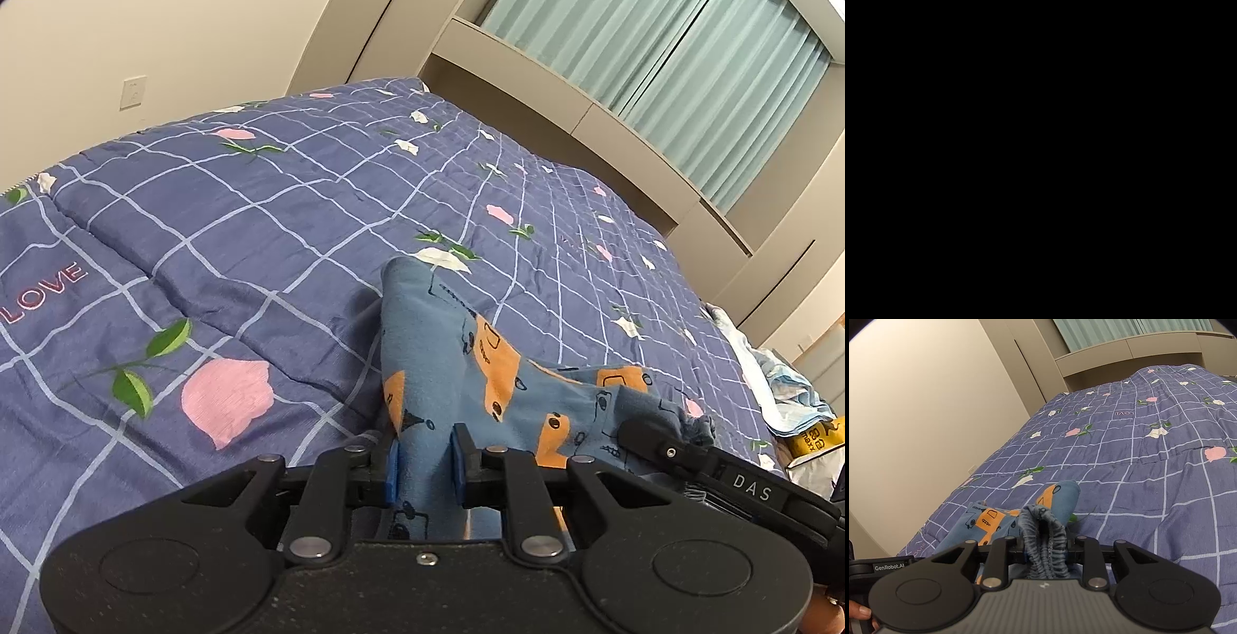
How much more distant than the stretchy waistband located at (1046, 544) is point (1016, 443)? A rough figure will do. Write numbers in words. nineteen inches
Give the depth of point (893, 526) relative to the camera. A rough figure will do. Write numbers in words. thirty-three inches
Measure the stretchy waistband located at (1046, 544) to point (922, 605), straight line. A rough figure will do. Write numbers in words. three inches
